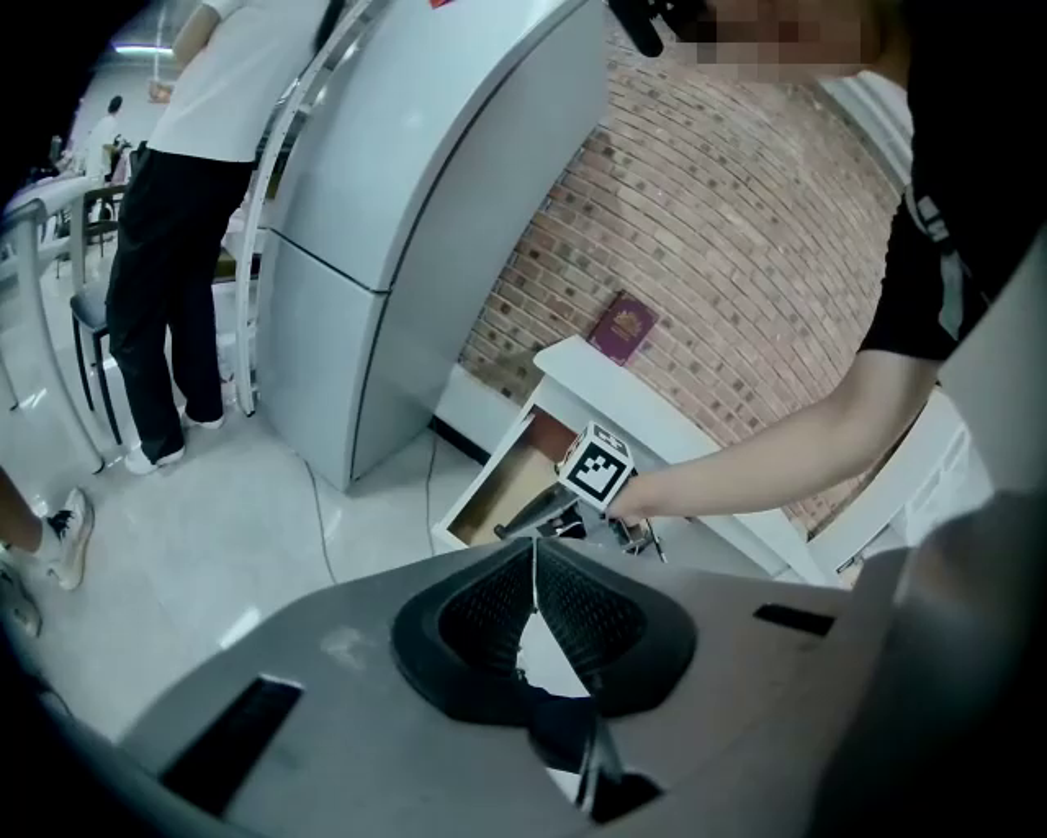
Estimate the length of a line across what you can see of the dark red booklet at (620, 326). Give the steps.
Real span: about 17.2 cm
Edge pixels: (602, 312), (642, 342)
Span in pixels = sqrt((642 - 602)^2 + (342 - 312)^2) = 50 px
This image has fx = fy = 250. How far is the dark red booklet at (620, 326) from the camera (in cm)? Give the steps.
Distance = focal length * real span / span in pixels = 250 * 17.2 / 50 = 86.0 cm
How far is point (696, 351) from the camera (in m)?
0.808
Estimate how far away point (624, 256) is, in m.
0.752
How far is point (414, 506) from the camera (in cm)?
84.6
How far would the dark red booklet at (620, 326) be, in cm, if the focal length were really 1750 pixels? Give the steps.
Distance = focal length * real span / span in pixels = 1750 * 17.2 / 50 = 602.0 cm
